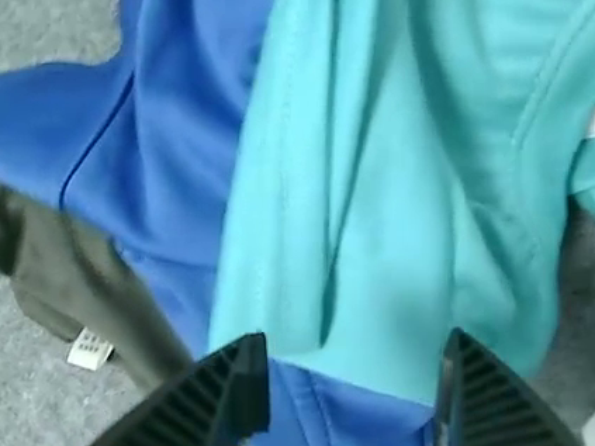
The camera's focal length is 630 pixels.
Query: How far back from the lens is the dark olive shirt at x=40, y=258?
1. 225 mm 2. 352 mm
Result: 1. 225 mm
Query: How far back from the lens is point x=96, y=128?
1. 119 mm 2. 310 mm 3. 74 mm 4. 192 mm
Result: 4. 192 mm
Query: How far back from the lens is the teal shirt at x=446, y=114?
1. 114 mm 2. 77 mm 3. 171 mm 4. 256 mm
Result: 3. 171 mm
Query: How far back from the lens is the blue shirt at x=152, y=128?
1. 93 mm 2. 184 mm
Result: 2. 184 mm
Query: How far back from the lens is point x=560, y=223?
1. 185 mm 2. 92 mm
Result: 1. 185 mm
